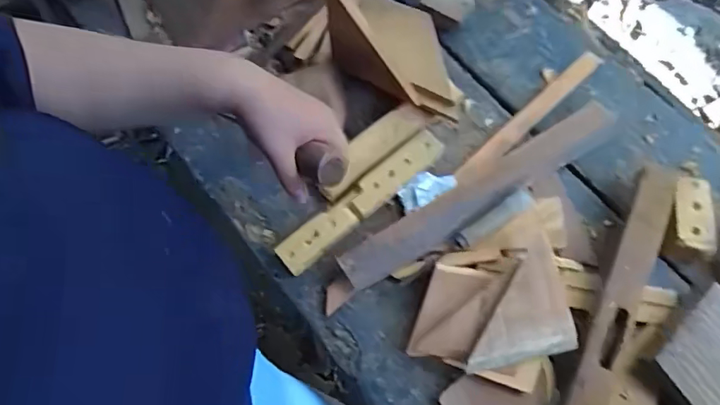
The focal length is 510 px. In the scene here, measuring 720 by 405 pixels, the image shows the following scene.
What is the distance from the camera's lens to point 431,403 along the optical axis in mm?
676

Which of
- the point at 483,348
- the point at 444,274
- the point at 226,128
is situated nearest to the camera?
the point at 483,348

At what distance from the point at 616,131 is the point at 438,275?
37.2cm

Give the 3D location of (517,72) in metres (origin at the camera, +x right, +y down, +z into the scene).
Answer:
(0.256, -0.212, 0.839)

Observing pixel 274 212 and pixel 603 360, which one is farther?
pixel 274 212

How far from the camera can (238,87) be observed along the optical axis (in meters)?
0.43

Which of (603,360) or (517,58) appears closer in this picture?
(603,360)

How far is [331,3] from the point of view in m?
0.67

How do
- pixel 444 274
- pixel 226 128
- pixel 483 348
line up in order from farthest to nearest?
pixel 226 128 → pixel 444 274 → pixel 483 348

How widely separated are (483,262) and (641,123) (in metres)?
0.35

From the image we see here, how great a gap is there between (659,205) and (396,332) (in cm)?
39.8

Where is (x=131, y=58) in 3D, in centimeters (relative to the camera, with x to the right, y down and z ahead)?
(-19.2, -12.1, 43.2)

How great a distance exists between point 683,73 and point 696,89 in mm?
59

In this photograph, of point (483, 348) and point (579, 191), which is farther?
point (579, 191)

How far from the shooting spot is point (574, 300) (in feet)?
2.33

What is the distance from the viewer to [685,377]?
0.63 m

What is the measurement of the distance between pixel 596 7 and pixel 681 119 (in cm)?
83.7

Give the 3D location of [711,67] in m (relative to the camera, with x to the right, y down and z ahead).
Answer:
(0.979, -0.376, 1.432)

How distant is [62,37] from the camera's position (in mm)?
420

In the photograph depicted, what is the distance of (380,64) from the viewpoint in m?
0.74

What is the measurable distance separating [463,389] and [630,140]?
46.2 centimetres

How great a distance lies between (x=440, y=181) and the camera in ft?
2.48

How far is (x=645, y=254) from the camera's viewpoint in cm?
67.9
